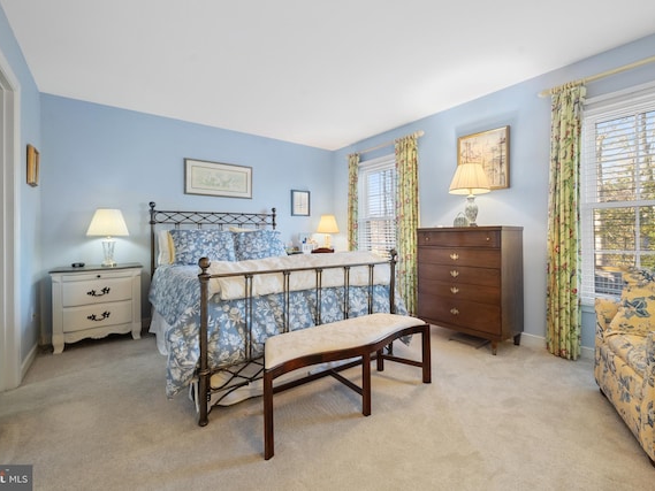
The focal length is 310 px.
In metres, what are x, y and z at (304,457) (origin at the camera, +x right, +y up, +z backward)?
(-0.12, -1.05, -1.55)

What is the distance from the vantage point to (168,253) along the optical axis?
3.40 metres

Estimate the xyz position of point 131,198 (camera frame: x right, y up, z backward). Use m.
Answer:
(-2.32, 0.56, -3.66)

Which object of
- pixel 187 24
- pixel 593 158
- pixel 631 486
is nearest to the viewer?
pixel 631 486

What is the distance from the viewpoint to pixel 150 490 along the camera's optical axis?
1.33m

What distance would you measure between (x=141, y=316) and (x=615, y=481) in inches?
158

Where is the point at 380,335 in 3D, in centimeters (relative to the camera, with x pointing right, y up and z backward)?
(33, -57, -199)

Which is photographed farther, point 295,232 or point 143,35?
point 295,232

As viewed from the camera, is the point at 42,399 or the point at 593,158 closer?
the point at 42,399

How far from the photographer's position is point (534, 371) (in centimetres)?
255

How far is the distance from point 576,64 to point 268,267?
320 centimetres

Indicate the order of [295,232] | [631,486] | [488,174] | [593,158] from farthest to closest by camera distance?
[295,232], [488,174], [593,158], [631,486]

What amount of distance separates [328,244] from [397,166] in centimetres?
157

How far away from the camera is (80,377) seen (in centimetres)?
243

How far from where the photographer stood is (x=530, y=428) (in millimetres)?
1793

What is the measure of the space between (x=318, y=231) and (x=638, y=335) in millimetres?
3768

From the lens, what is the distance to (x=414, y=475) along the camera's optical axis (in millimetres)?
1432

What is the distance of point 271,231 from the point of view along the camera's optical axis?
402 cm

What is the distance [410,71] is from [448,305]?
2279 mm

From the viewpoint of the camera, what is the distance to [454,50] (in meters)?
2.57

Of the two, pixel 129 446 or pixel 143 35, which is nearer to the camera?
pixel 129 446

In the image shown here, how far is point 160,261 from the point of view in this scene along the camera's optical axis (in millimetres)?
3476

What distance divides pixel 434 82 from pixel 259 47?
67.8 inches
